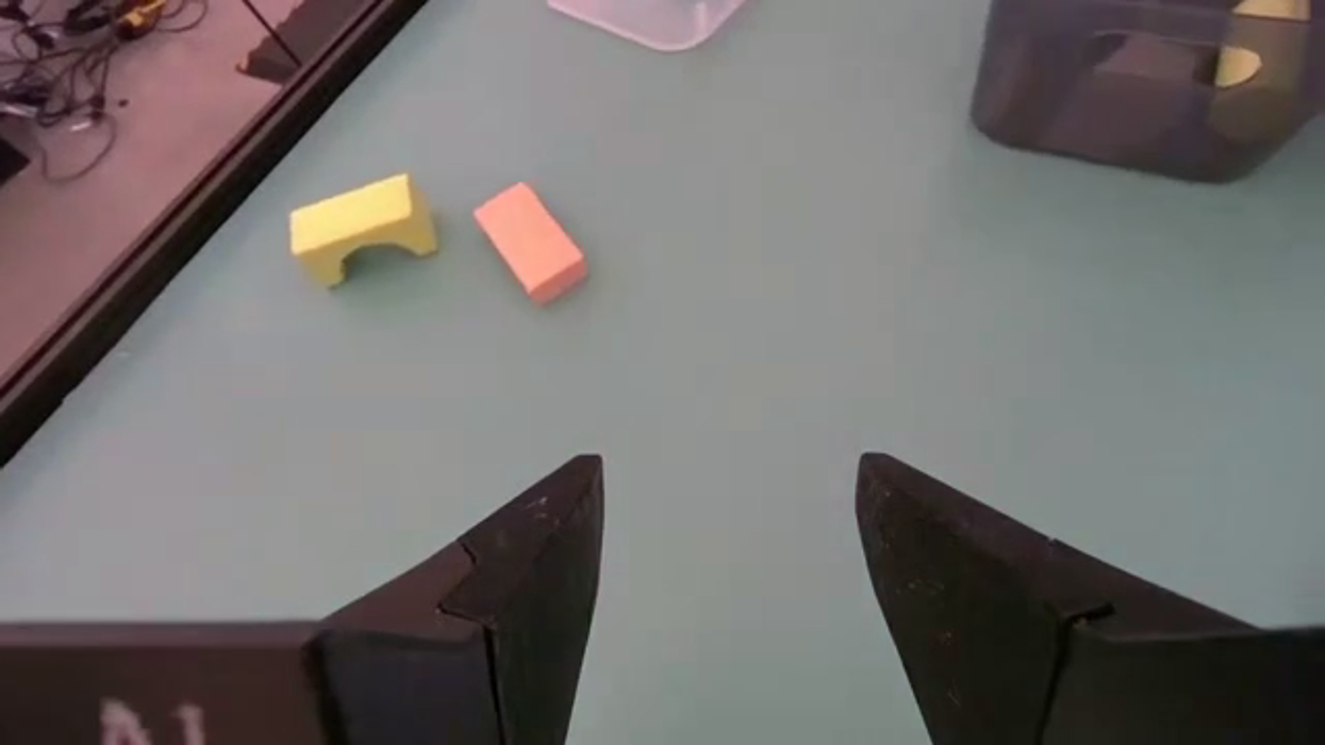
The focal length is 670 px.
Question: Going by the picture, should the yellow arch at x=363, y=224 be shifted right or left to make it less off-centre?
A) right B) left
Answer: A

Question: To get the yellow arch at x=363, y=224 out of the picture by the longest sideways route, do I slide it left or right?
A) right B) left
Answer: A

